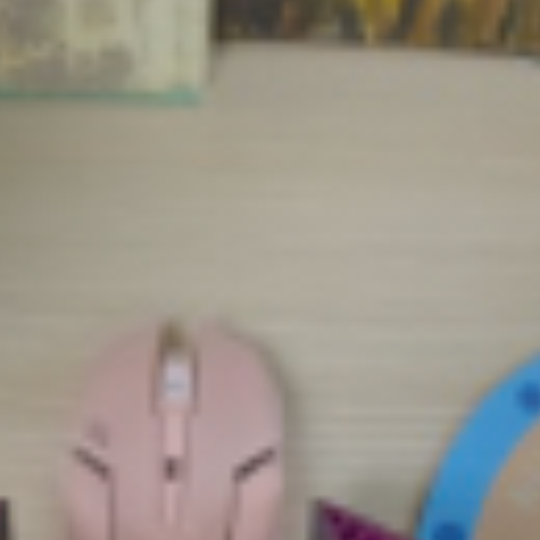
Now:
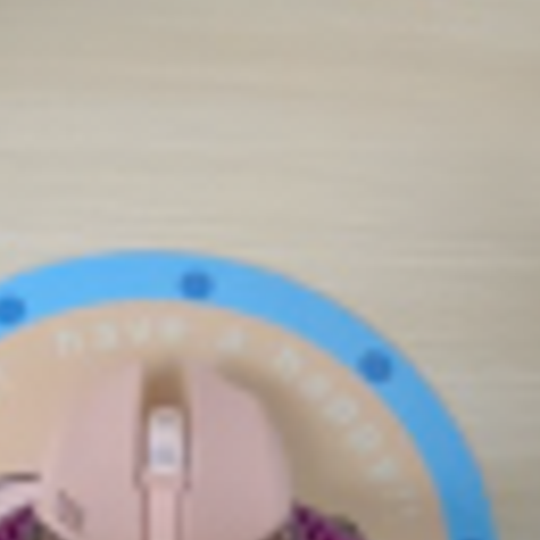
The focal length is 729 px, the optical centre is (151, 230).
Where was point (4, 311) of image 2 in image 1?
[527, 398]
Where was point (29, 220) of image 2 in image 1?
[509, 311]
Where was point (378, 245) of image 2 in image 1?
out of view
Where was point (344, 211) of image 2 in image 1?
out of view
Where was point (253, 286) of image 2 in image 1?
out of view
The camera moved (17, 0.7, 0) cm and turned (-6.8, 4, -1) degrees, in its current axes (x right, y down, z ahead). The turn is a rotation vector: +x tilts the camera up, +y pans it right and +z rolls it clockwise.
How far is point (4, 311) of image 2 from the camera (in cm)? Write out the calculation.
Match in image 1: (527, 398)
Lens distortion: too large to triangulate
Depth ~ 24.9 cm
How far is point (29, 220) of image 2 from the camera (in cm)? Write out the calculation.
Match in image 1: (509, 311)
Lens distortion: too large to triangulate
Depth ~ 27.5 cm
